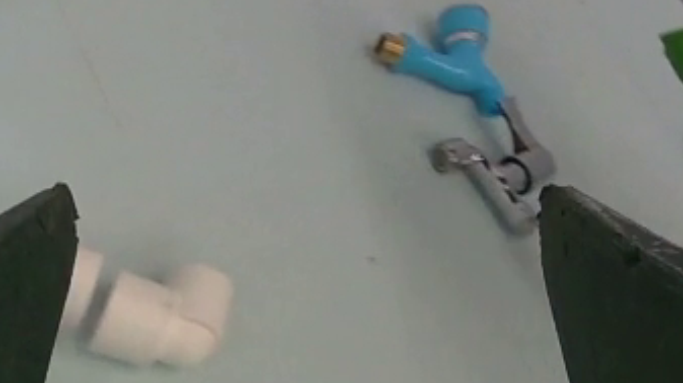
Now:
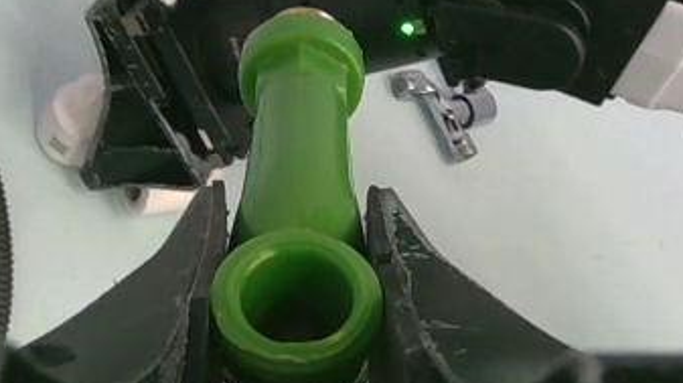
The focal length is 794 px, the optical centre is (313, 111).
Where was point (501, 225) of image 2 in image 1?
hidden
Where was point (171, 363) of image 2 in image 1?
on the gripper
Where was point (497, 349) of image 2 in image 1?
on the gripper
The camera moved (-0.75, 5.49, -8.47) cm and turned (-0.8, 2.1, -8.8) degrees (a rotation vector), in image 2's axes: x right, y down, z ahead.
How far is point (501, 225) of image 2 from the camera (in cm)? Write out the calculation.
Match in image 1: hidden, so can't triangulate
Depth ≈ 60.9 cm
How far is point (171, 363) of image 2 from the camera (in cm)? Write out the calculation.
Match in image 1: it moves with the camera, so can't triangulate
Depth ≈ 7.5 cm
